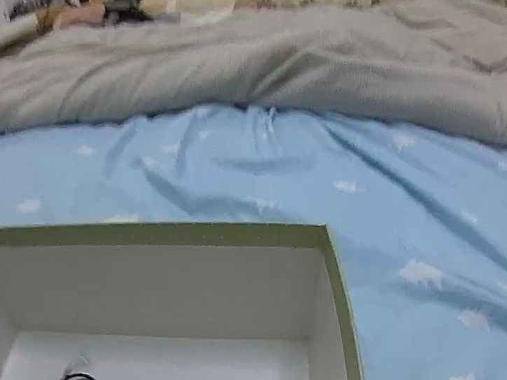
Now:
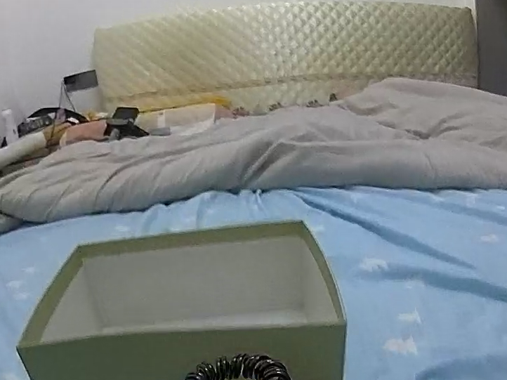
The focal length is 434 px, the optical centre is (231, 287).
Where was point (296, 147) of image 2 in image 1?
[328, 62]
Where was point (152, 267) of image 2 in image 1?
[75, 268]
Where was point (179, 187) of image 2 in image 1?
[167, 97]
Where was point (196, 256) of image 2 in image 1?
[142, 259]
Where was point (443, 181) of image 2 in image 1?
out of view
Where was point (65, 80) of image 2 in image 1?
out of view
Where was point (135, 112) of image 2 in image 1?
out of view
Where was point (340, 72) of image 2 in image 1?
out of view
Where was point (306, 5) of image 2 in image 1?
out of view
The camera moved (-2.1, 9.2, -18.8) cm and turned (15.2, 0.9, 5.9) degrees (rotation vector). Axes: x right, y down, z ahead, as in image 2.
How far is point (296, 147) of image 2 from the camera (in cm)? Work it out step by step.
In image 1: (328, 62)
Lens distortion: too large to triangulate
Estimated depth ≈ 80.6 cm
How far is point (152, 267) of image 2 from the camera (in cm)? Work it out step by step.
In image 1: (75, 268)
Lens distortion: too large to triangulate
Estimated depth ≈ 45.4 cm
